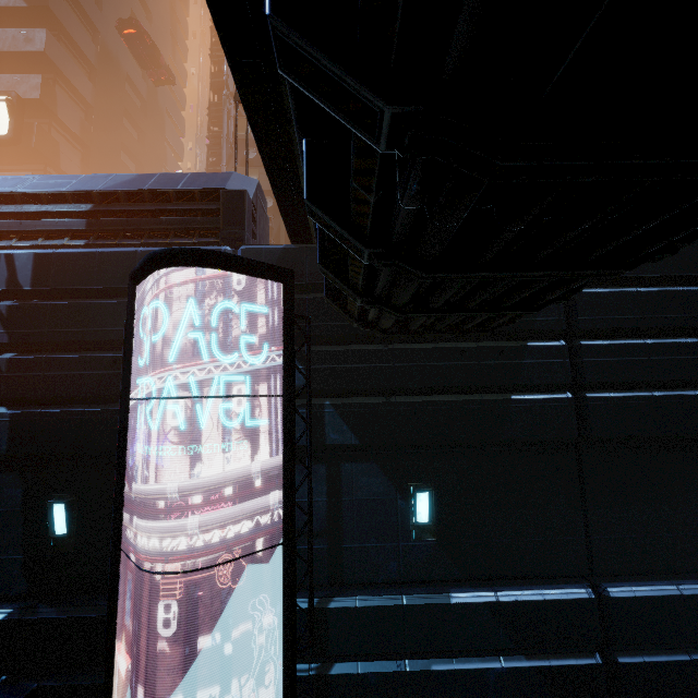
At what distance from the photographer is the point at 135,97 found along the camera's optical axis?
2994 cm

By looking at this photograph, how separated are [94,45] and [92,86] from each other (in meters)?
3.14

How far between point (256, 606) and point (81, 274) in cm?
639

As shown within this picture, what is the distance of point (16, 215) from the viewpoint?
7.12m

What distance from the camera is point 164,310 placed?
614cm

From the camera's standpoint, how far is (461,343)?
6211 millimetres

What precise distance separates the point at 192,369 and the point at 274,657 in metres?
4.74

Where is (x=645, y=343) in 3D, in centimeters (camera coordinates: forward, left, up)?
(618, -524, 11)

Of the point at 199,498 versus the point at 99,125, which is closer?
the point at 199,498

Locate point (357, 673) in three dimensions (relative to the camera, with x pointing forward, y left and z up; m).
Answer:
(5.40, -0.13, -5.02)

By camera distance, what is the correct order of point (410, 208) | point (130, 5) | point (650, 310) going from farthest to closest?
point (130, 5)
point (650, 310)
point (410, 208)

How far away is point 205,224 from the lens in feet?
22.4

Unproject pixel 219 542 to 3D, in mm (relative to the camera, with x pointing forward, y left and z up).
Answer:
(5836, 2161, -3237)

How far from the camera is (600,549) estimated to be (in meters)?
5.90

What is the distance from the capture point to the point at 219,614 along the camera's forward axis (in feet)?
18.1

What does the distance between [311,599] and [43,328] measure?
640cm

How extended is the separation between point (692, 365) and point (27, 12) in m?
35.3

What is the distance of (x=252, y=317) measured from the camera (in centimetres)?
615

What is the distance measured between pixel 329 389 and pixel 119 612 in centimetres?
445

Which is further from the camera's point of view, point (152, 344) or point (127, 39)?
point (127, 39)

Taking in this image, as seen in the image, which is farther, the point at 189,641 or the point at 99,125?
the point at 99,125

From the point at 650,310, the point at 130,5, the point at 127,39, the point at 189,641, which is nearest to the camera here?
the point at 189,641

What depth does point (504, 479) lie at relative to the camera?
19.8 feet
